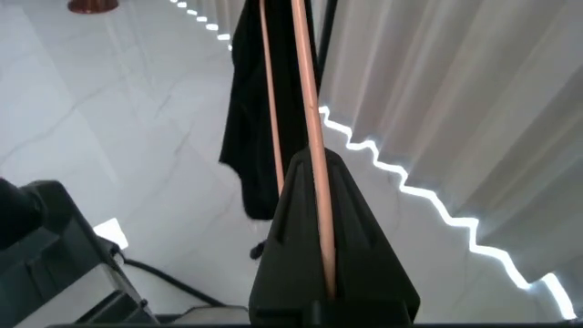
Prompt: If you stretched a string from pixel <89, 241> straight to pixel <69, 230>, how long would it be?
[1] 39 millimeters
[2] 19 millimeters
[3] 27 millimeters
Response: 1

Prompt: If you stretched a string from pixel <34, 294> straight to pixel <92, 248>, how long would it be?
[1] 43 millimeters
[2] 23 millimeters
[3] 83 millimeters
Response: 3

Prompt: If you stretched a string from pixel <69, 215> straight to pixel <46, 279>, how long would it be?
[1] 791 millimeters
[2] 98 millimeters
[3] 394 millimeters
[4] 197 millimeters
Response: 2

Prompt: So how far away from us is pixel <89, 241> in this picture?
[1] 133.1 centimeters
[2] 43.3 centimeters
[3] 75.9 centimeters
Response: 2

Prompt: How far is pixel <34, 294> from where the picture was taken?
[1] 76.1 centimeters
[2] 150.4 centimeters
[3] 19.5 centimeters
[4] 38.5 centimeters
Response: 4

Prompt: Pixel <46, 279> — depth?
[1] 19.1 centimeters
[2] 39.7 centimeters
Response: 2

